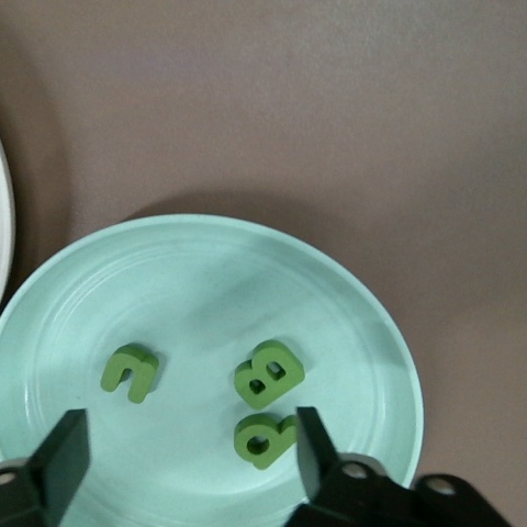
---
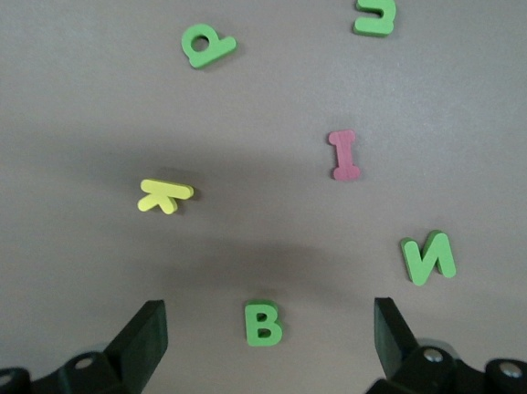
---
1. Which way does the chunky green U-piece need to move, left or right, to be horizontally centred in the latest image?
left
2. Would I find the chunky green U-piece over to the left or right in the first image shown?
left
